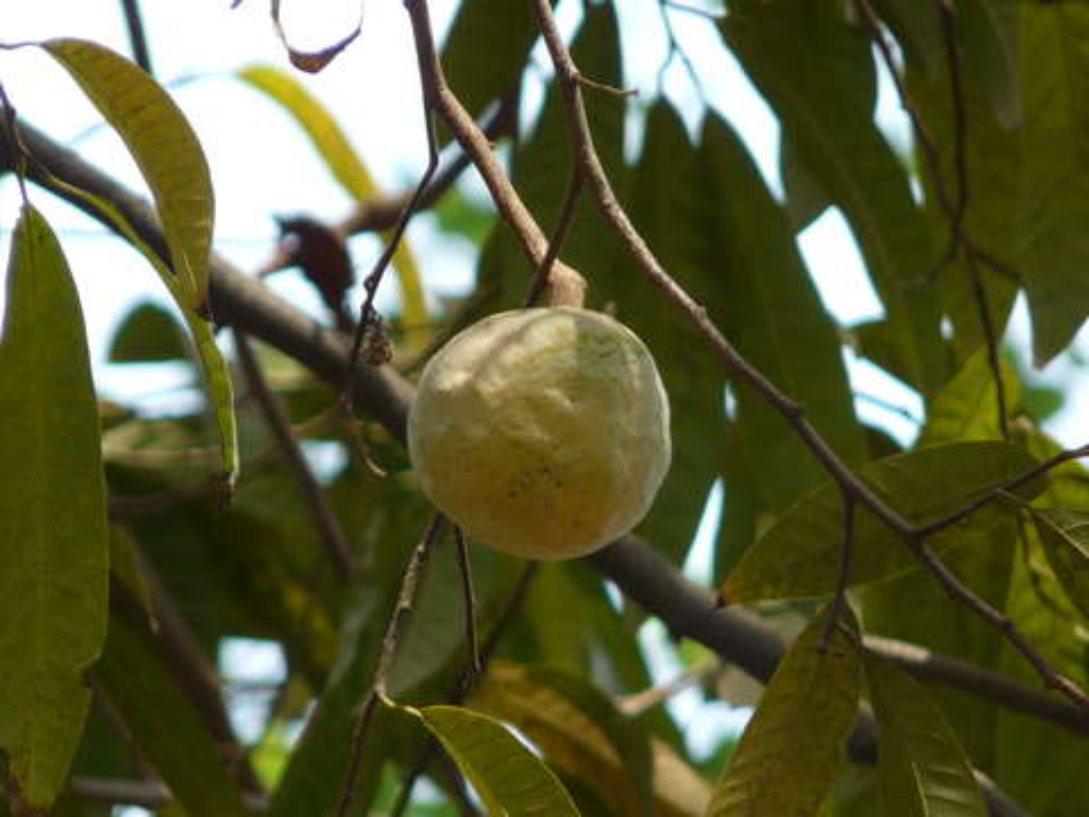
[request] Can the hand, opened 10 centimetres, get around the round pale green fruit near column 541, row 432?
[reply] Yes.
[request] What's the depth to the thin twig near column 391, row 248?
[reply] 75.2 centimetres.
